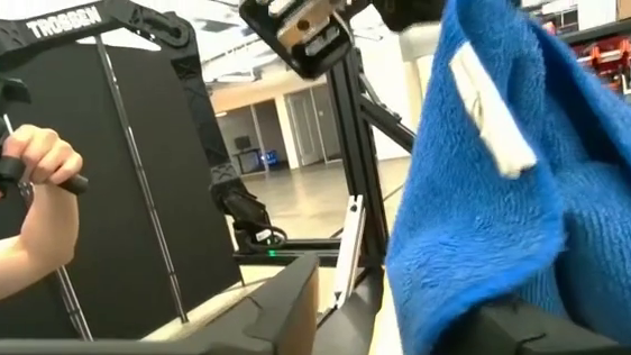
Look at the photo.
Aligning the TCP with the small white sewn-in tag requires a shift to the right.
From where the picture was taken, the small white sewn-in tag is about 0.089 m away.
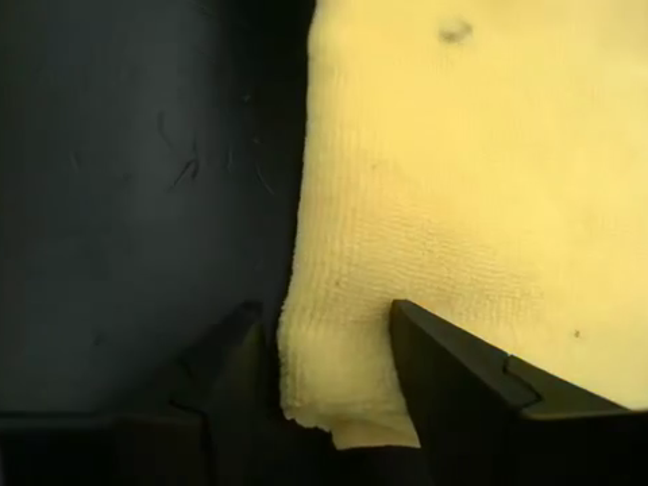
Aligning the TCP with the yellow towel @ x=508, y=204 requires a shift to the right.
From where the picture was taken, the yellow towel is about 0.121 m away.
